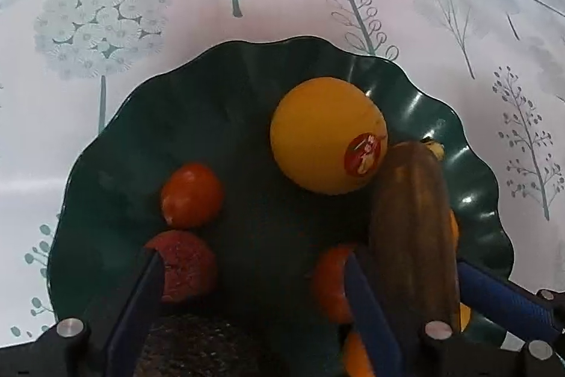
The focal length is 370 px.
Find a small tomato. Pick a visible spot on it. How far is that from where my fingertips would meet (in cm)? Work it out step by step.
Where the fingertips would meet: at (248, 259), depth ~ 13.1 cm
Small tomato: at (192, 195), depth ~ 15.7 cm
Ahead = object depth - fingertip depth = 15.7 - 13.1 = 2.6 cm
Right of the fingertips ~ -2.4 cm
Down from the fingertips ~ -2.1 cm
Straight-line distance = sqrt(ahead**2 + right**2 + down**2) = sqrt(2.6**2 + (-2.4)**2 + (-2.1)**2) = 4.1 cm
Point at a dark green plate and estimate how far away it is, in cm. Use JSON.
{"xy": [228, 62], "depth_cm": 18.2}
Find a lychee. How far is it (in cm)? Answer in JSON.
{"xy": [183, 267], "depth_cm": 14.5}
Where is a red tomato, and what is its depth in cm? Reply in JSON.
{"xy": [330, 285], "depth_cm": 15.5}
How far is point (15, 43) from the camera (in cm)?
19.1
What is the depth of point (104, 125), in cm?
18.7
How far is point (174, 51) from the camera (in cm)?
20.7
